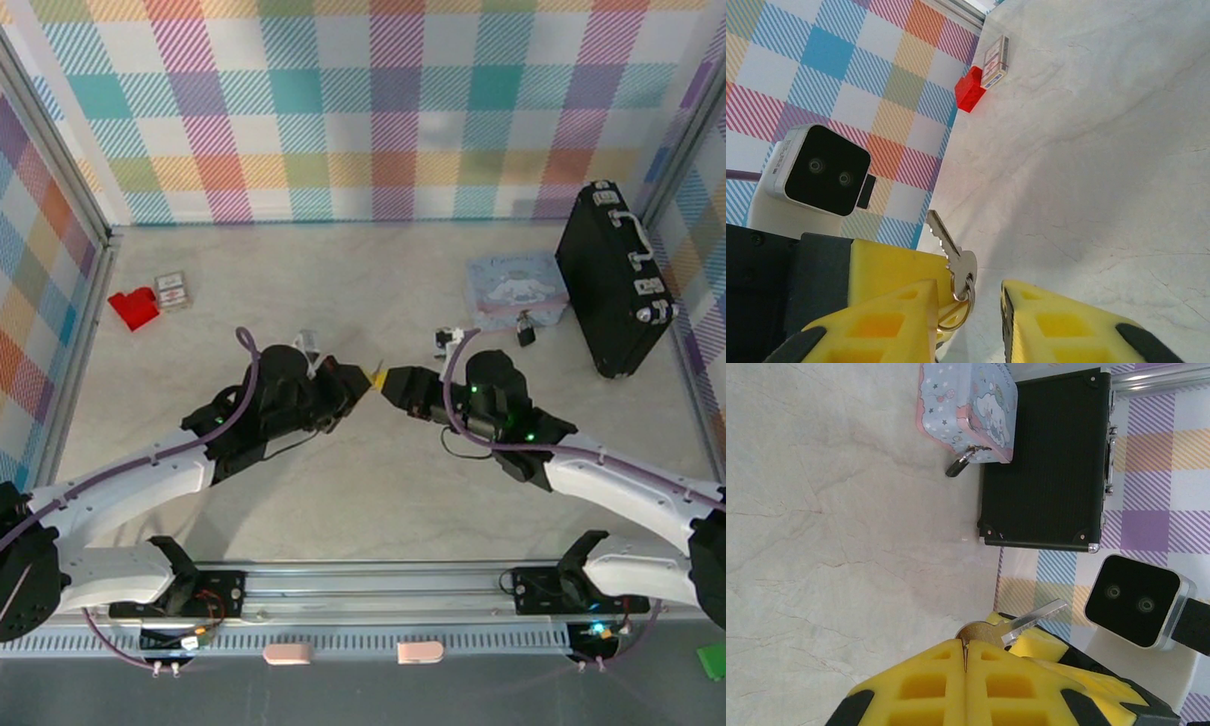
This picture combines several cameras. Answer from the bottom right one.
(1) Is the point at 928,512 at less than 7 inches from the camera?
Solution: No
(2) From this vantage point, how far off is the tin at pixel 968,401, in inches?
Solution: Approx. 14 inches
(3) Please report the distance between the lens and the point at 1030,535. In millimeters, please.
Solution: Approx. 508 millimeters
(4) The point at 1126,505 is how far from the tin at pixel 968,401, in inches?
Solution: Approx. 19 inches
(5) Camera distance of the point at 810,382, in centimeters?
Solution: Approx. 25 centimeters
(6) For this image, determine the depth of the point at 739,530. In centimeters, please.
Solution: Approx. 21 centimeters
